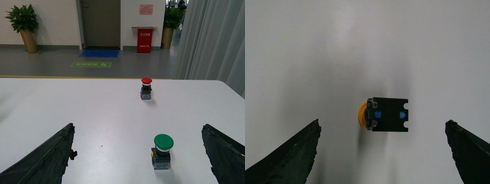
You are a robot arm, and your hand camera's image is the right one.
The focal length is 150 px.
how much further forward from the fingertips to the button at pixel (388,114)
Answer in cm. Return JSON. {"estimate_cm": 2.9}
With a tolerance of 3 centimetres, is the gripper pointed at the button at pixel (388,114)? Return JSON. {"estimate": true}
